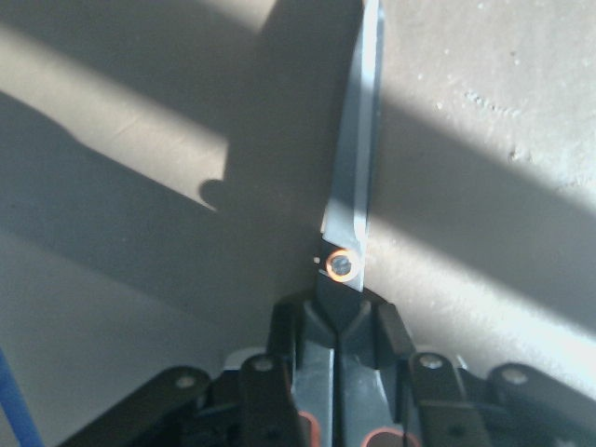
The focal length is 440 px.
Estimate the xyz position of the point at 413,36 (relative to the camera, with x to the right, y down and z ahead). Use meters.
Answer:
(0.031, -0.054, 0.125)

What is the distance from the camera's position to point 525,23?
0.405 ft

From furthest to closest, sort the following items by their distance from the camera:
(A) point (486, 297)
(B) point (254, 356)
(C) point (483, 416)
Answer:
1. (A) point (486, 297)
2. (B) point (254, 356)
3. (C) point (483, 416)

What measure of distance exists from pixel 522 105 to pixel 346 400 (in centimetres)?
10.5

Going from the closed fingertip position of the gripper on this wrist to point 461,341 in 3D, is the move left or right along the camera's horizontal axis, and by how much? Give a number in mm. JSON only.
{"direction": "right", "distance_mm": 43}

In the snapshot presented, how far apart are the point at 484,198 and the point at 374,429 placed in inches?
3.20

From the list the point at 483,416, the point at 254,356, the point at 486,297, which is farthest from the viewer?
the point at 486,297

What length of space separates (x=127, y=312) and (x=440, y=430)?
0.12 meters

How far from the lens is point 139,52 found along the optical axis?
0.13 meters

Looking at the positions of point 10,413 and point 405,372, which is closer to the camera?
point 405,372

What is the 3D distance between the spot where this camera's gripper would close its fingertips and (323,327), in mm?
23

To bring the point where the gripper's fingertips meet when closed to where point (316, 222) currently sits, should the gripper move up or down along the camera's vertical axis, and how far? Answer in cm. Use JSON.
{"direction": "up", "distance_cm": 3.9}

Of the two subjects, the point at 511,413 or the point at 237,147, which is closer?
the point at 511,413

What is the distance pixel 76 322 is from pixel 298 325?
8.0cm

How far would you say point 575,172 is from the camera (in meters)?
0.14

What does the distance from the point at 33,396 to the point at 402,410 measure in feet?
0.46

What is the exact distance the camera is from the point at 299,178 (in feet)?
0.45

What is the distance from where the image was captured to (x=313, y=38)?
0.415 feet

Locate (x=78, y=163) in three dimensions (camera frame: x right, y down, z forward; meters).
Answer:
(-0.073, -0.019, 0.139)

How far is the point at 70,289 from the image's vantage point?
15.1cm

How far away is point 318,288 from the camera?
13.8 centimetres

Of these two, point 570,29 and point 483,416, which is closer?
point 483,416

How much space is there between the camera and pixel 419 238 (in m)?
0.14

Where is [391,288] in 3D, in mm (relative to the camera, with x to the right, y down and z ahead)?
(29, 22, 147)

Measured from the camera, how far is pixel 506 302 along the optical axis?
0.484 ft

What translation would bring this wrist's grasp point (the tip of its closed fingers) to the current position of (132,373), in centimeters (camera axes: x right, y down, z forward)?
(-7.5, 1.7, 0.1)

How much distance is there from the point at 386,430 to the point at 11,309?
136 mm
